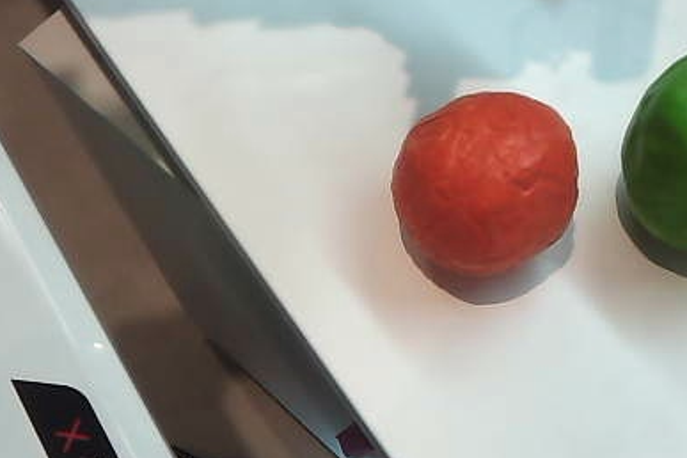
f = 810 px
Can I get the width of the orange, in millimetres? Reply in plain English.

Looks like 69 millimetres.

